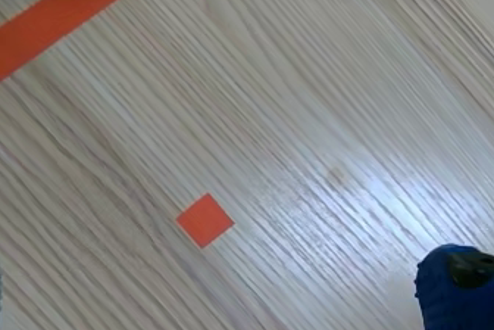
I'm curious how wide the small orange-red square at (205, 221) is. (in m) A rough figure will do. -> It measures about 0.02 m.
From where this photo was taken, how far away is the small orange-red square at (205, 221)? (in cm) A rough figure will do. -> Estimated at 27 cm.
